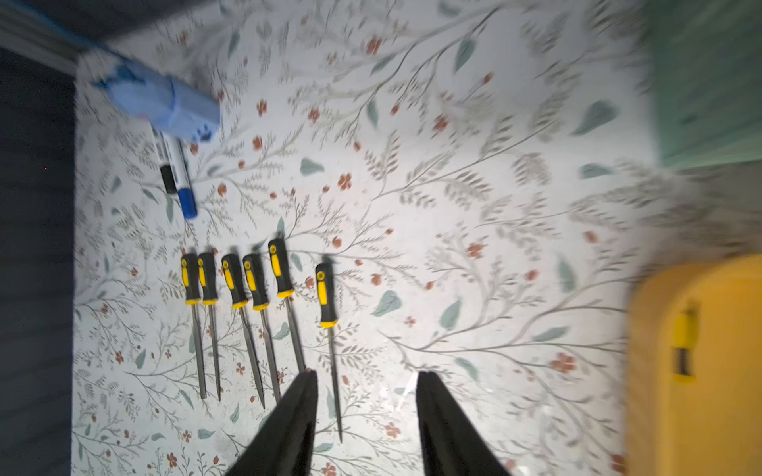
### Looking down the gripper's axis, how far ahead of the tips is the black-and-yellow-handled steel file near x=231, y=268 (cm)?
21.0 centimeters

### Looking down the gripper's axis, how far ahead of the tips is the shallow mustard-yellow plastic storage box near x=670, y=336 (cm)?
4.4 centimeters

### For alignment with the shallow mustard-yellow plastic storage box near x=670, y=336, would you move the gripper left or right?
Right

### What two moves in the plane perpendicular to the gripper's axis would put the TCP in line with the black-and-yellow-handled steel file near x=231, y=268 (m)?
Left: 0.171 meters, then down: 0.094 meters

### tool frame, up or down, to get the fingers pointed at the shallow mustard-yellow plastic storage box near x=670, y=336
Down

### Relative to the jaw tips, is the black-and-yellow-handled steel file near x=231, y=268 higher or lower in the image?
Higher

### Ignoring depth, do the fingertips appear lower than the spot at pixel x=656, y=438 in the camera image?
No

